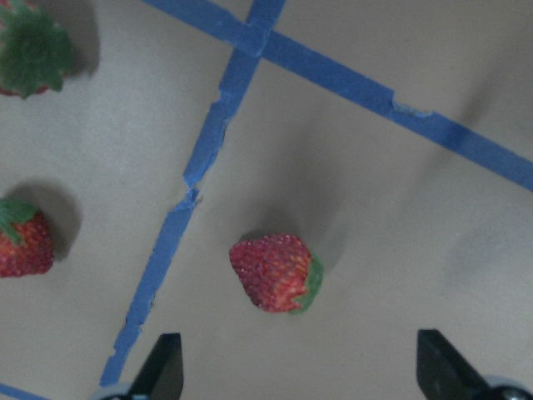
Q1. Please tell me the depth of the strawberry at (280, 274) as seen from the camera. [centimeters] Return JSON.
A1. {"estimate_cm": 14.5}

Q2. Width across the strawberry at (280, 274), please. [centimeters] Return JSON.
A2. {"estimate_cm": 3.0}

